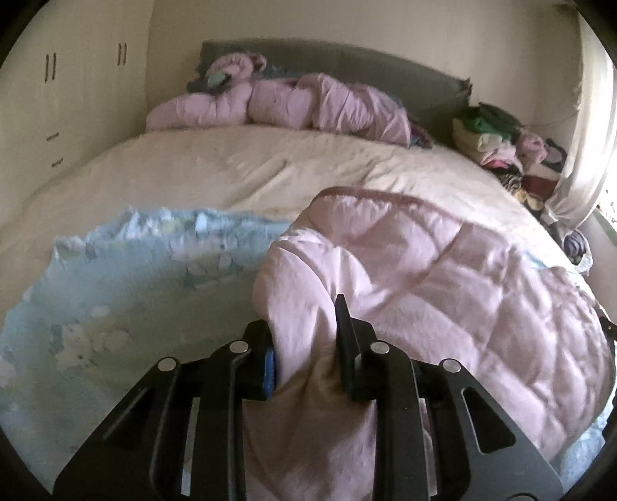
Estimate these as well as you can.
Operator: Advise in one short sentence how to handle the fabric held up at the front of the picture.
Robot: Keep a firm but gentle grip on the folds and move slowly so the soft fabric doesn't slip or snag.
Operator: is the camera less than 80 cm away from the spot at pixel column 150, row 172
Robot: yes
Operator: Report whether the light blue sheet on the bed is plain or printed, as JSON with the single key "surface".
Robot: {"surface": "printed"}
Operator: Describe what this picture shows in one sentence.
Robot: Black gripper fingers hold up a pale pink cloth in front of a bed with a cream cover and a light blue sheet, with more bedding near the headboard and a pile of folded fabrics to the right.
